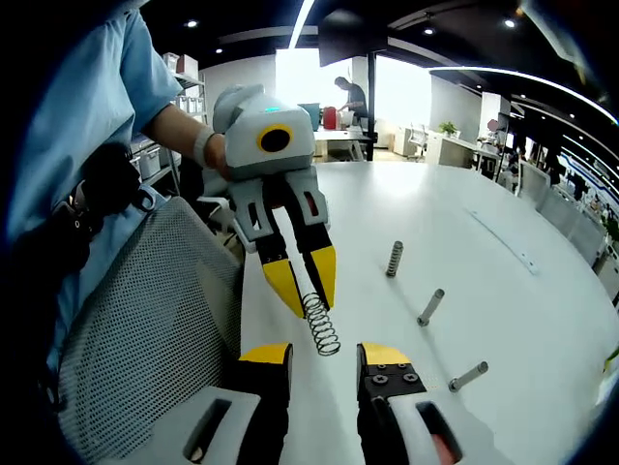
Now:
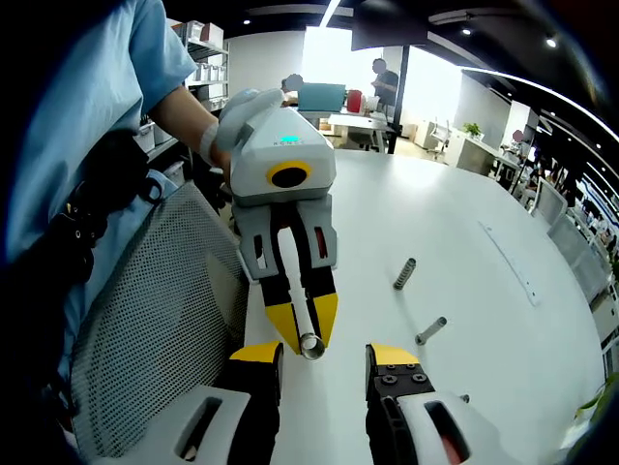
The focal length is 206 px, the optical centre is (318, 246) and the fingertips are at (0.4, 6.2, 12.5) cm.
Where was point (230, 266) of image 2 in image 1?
[223, 277]
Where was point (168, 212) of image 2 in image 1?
[160, 222]
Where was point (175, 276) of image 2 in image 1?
[168, 283]
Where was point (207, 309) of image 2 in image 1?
[201, 318]
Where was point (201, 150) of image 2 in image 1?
[195, 153]
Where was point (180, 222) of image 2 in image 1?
[171, 231]
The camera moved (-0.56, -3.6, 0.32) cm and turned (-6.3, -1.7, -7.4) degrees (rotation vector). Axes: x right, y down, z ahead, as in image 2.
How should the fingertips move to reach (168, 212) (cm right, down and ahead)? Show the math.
In image 1: (160, 222)
Lens distortion: too large to triangulate
Depth by eye ≈ 19.8 cm
Right of the camera ≈ -18.0 cm
Down from the camera ≈ -4.1 cm
From the fingertips = (right, down, depth) - fingertips = (-18.0, -4.1, 19.8) - (0.4, 6.2, 12.5) = (-18.4, -10.3, 7.3) cm
Between the fingers? no
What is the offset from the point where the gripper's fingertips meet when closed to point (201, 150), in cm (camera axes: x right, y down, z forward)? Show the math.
In image 1: (195, 153)
Lens distortion: too large to triangulate
Depth by eye ≈ 19.4 cm
Right of the camera ≈ -13.6 cm
Down from the camera ≈ -11.2 cm
From the fingertips = (right, down, depth) - fingertips = (-13.6, -11.2, 19.4) - (0.4, 6.2, 12.5) = (-14.0, -17.4, 6.9) cm
Between the fingers? no
